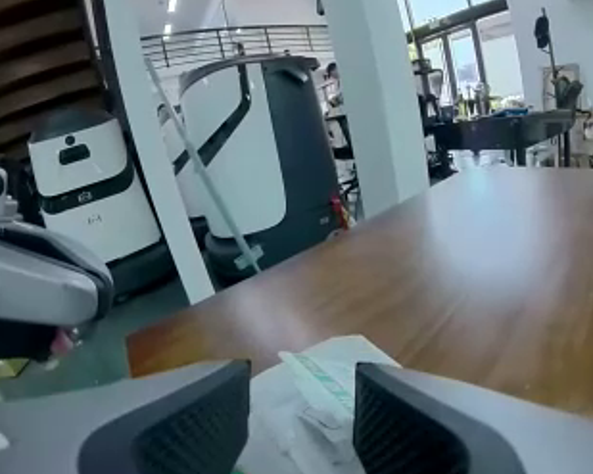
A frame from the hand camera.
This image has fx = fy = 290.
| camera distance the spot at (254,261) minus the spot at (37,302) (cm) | 104 |
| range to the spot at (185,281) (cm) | 102 |
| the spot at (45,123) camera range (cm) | 117 |
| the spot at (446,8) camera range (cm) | 483 |
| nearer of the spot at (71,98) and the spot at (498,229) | spot at (498,229) |
